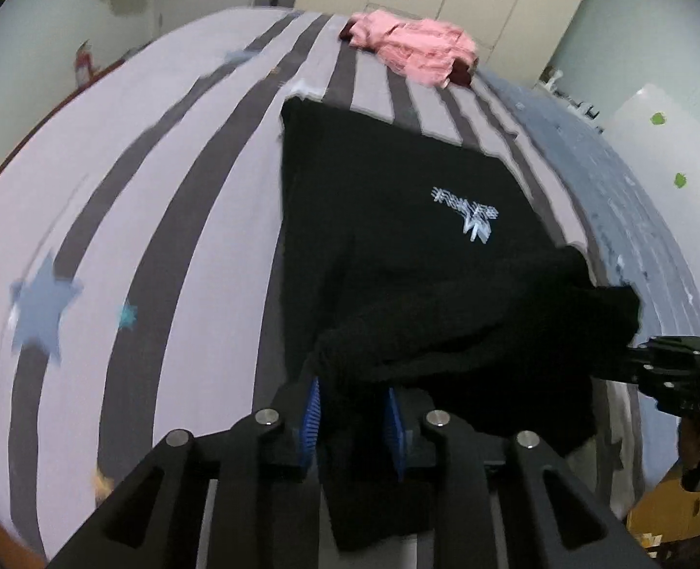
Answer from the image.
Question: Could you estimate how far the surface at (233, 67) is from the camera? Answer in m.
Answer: 0.360 m.

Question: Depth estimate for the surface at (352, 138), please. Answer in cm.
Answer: 24.3 cm.

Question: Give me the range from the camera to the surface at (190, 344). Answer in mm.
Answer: 158 mm.

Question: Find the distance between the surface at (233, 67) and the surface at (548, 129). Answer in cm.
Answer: 74.1 cm.

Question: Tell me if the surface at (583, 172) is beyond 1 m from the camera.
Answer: Nope.

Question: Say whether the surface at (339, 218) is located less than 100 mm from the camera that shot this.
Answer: Nope.

